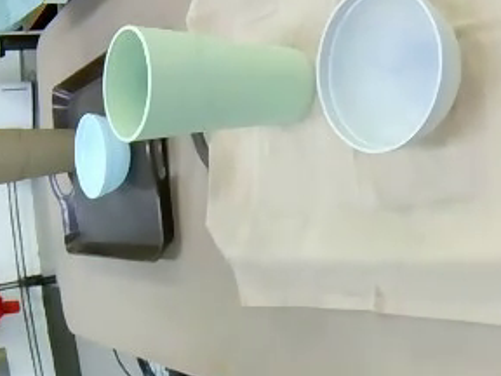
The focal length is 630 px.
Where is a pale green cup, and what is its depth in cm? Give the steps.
Pixel: (206, 80)
Edges: (208, 35), (208, 131)
Apparent size = 131 - 35 = 96 px
Actual size: about 7.4 cm
Depth = focal length * actual size / apparent size = 630 * 7.4 / 96 = 48.6 cm
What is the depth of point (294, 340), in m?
0.609
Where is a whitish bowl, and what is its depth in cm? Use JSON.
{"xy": [388, 65], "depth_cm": 45.1}
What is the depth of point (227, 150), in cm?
61.8
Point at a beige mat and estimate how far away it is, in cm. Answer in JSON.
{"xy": [467, 234], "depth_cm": 41.7}
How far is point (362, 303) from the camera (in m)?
0.527
